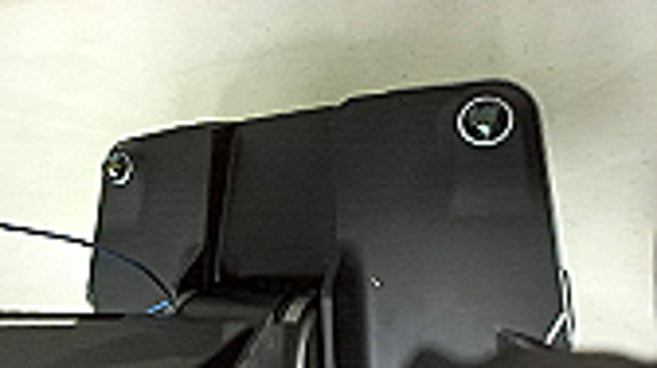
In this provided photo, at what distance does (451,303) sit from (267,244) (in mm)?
247

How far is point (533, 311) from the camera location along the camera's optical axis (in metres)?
0.34

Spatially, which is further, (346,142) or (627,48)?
(627,48)

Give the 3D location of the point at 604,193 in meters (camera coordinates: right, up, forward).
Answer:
(0.436, -0.016, 0.554)

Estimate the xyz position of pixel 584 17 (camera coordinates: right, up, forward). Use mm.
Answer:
(446, 288, 610)

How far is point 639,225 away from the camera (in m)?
0.54

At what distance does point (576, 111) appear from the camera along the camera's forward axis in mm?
581

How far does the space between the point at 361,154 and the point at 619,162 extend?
43.8 cm

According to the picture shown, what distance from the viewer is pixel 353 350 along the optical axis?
382mm

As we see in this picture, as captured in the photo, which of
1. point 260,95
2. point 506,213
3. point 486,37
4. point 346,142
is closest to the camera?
point 506,213

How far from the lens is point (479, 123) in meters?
0.37

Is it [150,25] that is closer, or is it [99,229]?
[99,229]

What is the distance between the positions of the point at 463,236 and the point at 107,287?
0.53 metres

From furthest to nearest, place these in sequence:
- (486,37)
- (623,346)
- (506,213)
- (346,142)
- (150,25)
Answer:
(150,25), (486,37), (623,346), (346,142), (506,213)

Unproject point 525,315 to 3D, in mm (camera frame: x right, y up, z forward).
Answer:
(193, -129, 343)

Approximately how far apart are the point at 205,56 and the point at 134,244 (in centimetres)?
52.9

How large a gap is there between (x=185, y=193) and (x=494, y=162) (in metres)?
0.41

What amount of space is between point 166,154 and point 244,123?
12.9 centimetres

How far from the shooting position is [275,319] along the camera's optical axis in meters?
0.34

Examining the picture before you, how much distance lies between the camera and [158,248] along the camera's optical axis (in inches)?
20.34

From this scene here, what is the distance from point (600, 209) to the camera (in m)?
0.56

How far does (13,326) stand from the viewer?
226 mm

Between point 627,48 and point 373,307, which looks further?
point 627,48
